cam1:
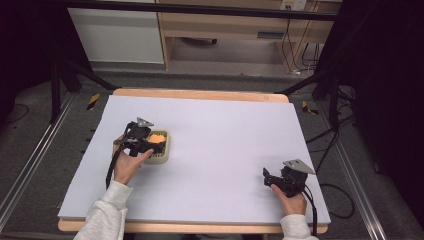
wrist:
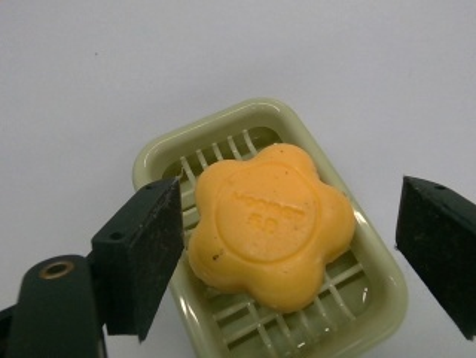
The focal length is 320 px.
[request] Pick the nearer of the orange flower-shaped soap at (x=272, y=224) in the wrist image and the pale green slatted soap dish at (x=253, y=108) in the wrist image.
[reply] orange flower-shaped soap
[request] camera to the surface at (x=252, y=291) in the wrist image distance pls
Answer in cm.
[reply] 11.3
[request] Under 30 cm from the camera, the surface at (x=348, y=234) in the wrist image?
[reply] Yes.
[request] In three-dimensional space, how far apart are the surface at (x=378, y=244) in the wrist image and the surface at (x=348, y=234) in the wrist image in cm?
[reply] 1.8
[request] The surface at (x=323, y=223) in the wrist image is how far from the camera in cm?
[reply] 11.7
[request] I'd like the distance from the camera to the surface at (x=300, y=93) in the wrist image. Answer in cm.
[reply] 20.6
